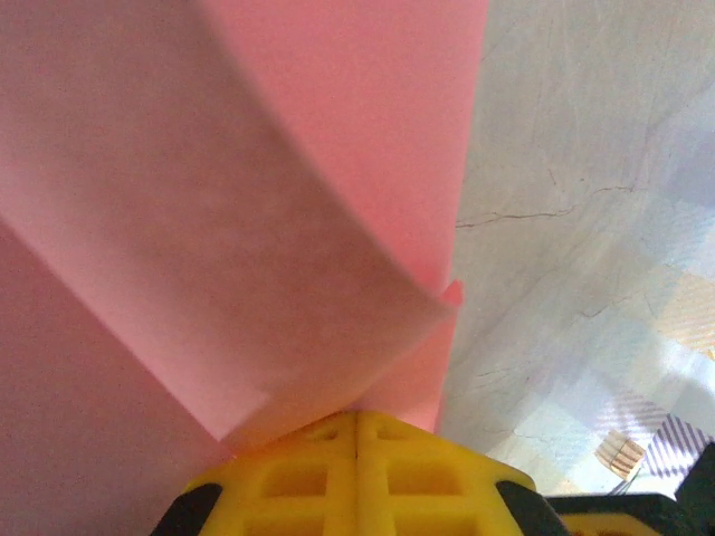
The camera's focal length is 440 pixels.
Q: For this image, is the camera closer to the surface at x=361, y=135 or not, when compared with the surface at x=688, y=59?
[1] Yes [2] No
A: 1
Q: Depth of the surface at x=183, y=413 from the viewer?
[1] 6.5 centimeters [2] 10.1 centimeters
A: 1
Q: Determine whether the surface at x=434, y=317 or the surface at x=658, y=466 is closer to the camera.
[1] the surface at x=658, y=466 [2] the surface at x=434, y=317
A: 2
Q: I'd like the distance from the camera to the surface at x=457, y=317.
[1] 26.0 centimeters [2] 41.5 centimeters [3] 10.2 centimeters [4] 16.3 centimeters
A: 3
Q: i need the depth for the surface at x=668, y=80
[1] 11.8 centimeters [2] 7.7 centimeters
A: 1
